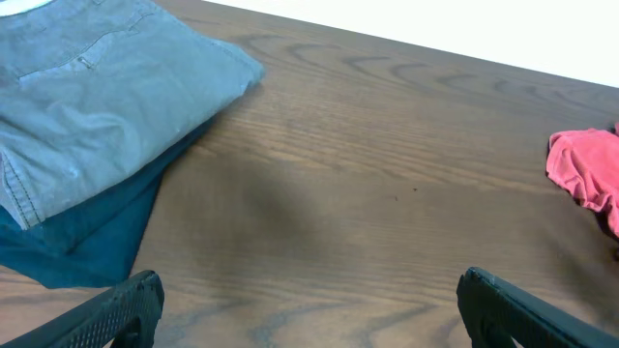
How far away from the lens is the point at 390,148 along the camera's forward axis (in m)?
0.499

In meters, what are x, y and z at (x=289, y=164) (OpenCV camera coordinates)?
(-0.030, -0.014, 0.440)

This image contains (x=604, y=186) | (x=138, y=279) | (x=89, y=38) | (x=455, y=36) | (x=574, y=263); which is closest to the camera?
(x=138, y=279)

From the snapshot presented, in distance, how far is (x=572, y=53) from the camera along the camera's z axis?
688 mm

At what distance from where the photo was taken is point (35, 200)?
0.231 metres

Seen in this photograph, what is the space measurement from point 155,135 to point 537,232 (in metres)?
0.540

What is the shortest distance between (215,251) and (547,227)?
19.54 inches

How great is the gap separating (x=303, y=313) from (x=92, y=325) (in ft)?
0.986

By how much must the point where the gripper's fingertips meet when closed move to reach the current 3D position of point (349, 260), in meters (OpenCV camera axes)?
(0.048, 0.072, 0.292)

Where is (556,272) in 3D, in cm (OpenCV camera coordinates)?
(35.2, 14.0, 44.6)

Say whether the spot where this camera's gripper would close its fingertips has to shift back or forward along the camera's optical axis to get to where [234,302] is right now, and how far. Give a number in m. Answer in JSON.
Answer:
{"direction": "forward", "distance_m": 0.239}

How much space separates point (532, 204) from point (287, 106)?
42.5cm

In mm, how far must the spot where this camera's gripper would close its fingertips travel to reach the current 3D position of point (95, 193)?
253

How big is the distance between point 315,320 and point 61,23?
43.7 centimetres

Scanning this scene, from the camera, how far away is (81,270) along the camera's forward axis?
300 mm

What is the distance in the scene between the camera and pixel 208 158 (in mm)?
417

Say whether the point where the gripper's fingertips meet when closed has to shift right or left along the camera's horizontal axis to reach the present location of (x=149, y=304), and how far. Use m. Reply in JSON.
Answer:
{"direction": "left", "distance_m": 0.047}

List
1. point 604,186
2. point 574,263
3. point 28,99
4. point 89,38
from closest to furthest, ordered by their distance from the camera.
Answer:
point 28,99, point 89,38, point 574,263, point 604,186

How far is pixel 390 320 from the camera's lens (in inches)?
14.20

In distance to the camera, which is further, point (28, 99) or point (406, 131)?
point (406, 131)

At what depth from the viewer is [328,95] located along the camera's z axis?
0.530 metres

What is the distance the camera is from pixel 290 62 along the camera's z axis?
0.552 m

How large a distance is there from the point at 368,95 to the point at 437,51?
24.9 cm

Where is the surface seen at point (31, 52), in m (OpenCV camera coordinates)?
(-0.292, -0.127, 0.325)

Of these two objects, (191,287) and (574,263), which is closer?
(191,287)

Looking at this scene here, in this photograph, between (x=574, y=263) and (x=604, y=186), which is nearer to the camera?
(x=574, y=263)

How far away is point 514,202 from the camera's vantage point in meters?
0.497
